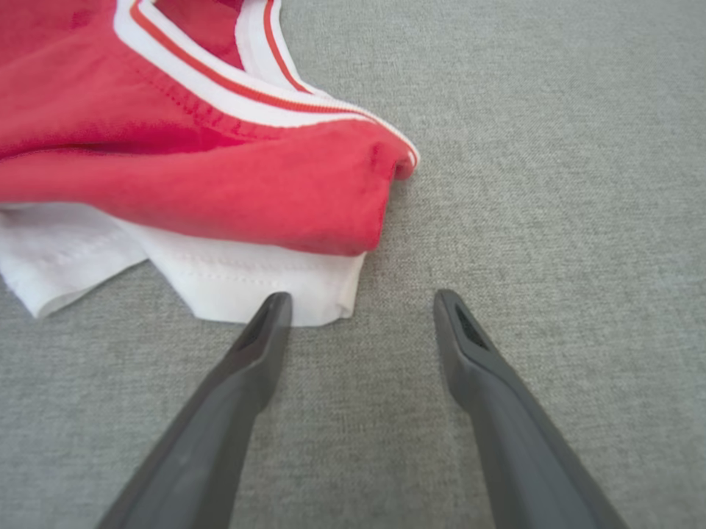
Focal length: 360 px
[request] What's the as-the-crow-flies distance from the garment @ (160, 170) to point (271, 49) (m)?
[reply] about 0.103 m
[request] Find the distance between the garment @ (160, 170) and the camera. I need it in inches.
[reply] about 4.0 in
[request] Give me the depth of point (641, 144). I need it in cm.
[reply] about 13.7 cm
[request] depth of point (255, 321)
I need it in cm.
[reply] about 9.6 cm
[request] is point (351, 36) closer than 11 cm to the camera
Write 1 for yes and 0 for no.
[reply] 0
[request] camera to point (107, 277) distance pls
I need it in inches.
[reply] about 4.8 in
